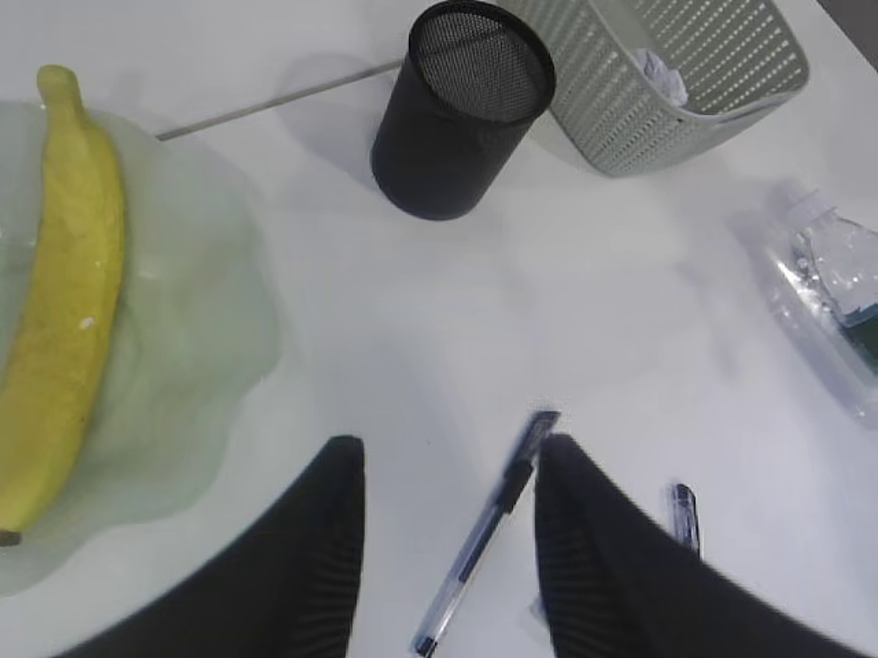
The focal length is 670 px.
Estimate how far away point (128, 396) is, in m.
0.331
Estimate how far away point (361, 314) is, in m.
0.390
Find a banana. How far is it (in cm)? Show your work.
Location: (56, 359)
Opposite edges: (39, 513), (87, 113)
Apparent size = sqrt((87 - 39)^2 + (513 - 113)^2) = 403 px
True size: about 17.1 cm
Depth = focal length * true size / apparent size = 670 * 17.1 / 403 = 28.4 cm
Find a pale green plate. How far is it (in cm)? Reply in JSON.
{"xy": [196, 339], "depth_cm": 34.6}
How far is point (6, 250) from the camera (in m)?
0.335
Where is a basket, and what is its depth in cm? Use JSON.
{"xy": [738, 58], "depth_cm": 49.1}
